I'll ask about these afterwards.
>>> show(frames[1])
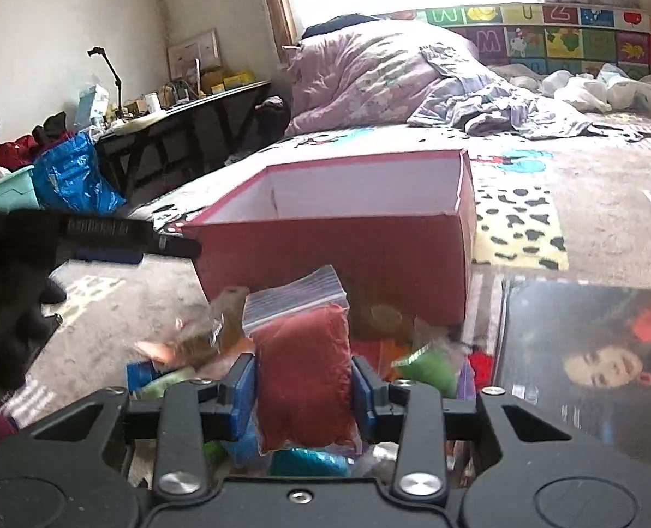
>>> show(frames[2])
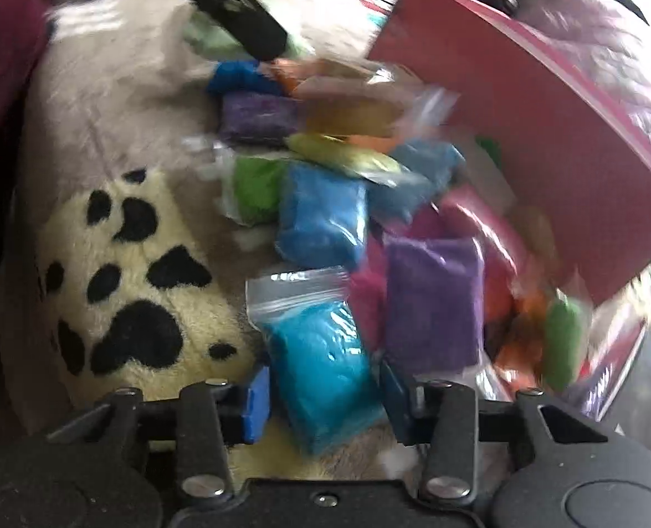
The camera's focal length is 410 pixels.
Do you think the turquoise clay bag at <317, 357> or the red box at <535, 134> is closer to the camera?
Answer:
The turquoise clay bag.
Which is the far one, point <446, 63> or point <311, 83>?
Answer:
Point <446, 63>.
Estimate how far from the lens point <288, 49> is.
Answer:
14.7cm.
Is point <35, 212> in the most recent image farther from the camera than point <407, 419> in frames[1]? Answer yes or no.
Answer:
Yes.
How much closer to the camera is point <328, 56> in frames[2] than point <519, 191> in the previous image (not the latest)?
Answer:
36.3cm.
